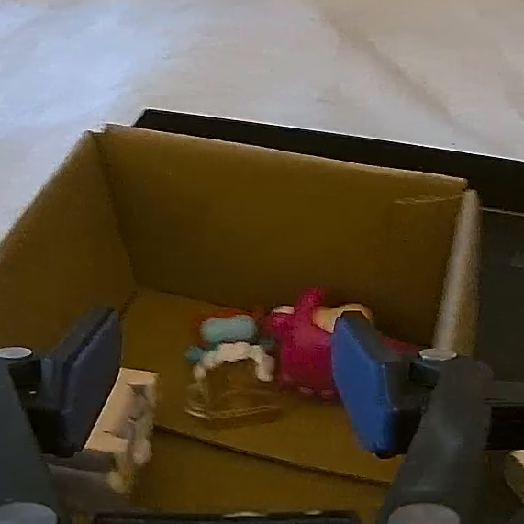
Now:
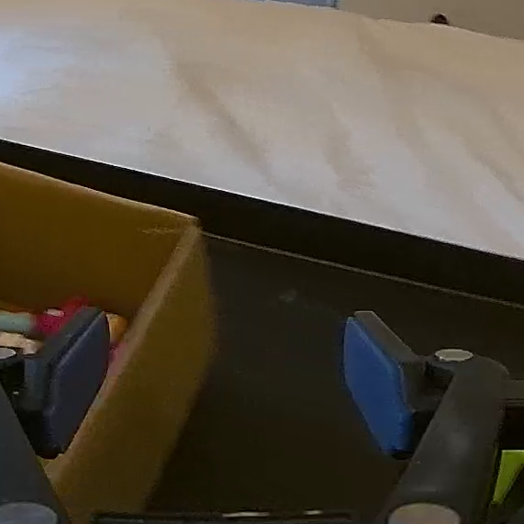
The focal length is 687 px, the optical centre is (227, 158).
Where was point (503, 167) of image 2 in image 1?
out of view
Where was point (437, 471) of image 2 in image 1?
on the gripper
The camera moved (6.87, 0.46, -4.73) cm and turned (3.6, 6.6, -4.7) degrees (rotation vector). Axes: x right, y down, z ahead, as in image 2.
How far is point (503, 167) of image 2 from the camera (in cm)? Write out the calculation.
Same point in image 1: out of view, so can't triangulate
Depth by eye ~ 49.9 cm
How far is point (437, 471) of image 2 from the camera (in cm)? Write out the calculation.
Same point in image 1: it moves with the camera, so can't triangulate
Depth by eye ~ 6.4 cm
